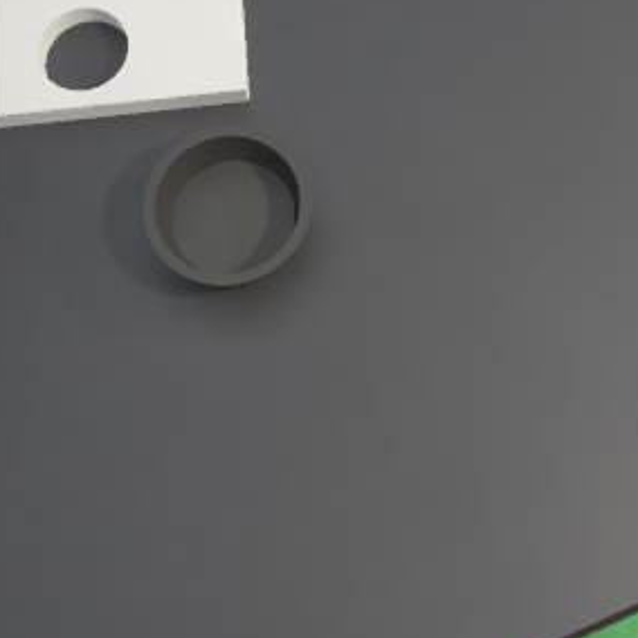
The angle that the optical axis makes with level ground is 74°.
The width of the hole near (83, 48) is 3 cm.
